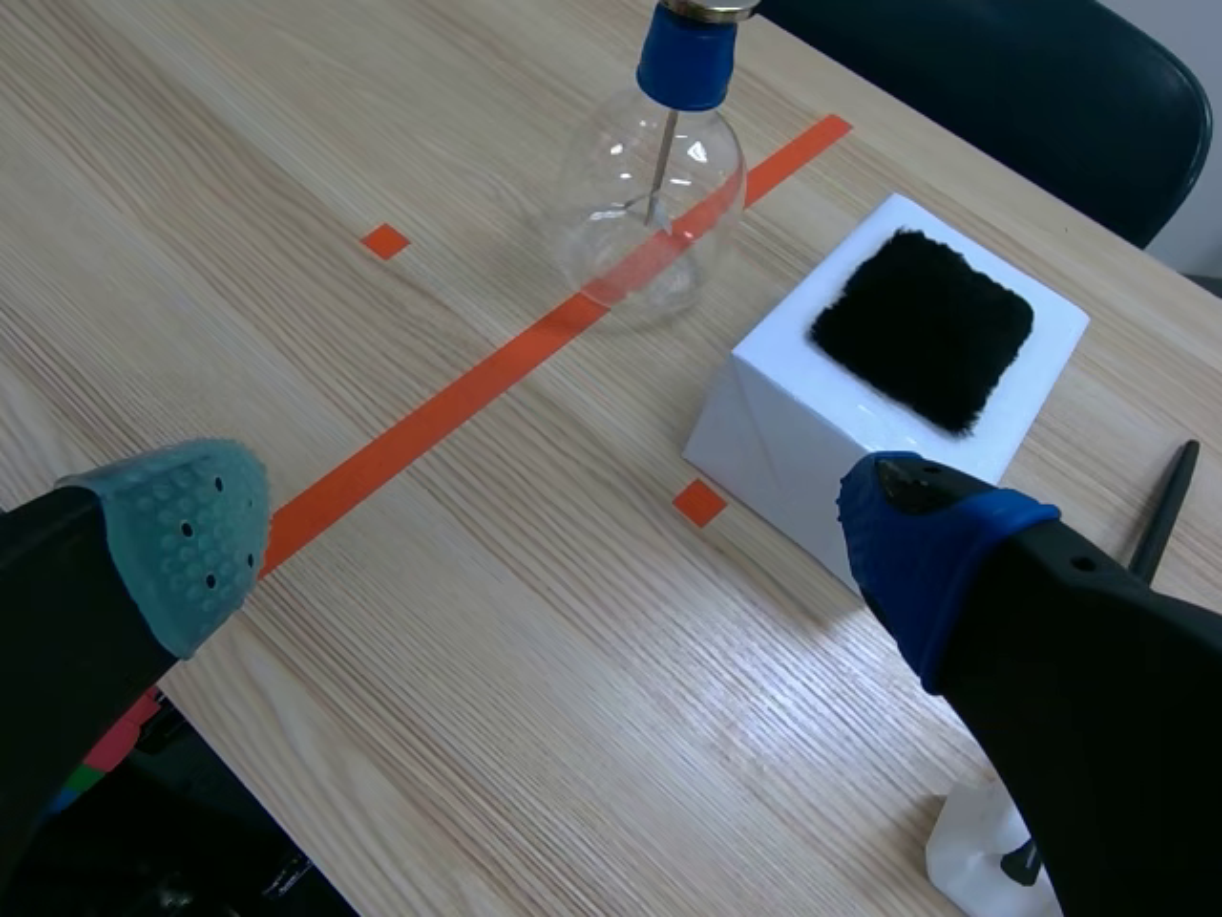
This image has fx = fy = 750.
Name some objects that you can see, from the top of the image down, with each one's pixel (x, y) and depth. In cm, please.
- black chair: [1070, 96]; 54.4 cm
- clear glass bottle: [650, 190]; 33.5 cm
- black fuzzy square: [923, 327]; 31.3 cm
- white box: [779, 426]; 30.0 cm
- white plastic holder: [978, 826]; 25.5 cm

